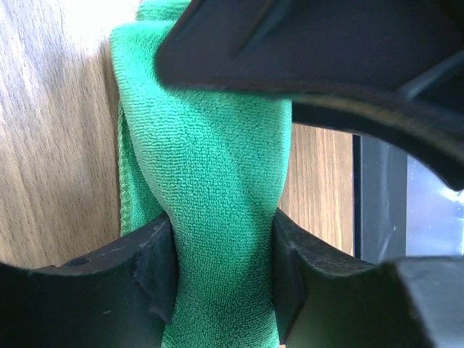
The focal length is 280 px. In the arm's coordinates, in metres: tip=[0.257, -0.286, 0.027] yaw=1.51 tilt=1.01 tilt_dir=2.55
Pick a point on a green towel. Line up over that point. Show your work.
Green towel: at (204, 154)
Spot straight below the gripper: (201, 204)
Gap right in the image: about -0.033 m
Gap up in the image: about 0.028 m
Image right, in the arm's axes = (cos(yaw), sin(yaw)) = (cos(1.51), sin(1.51)) = (0.061, 0.998)
Image up, in the arm's axes = (-sin(yaw), cos(yaw)) = (-0.998, 0.061)
Move = gap right * image right + gap up * image up = -0.033 * (0.061, 0.998) + 0.028 * (-0.998, 0.061) = (-0.030, -0.031) m
Goal = tip + move = (0.257, -0.286) + (-0.030, -0.031) = (0.227, -0.317) m
Length of the move = sqrt((-0.030)^2 + (-0.031)^2) = 0.043 m
Lined up before moving (within 0.02 m)? 0.043 >= 0.02, so no
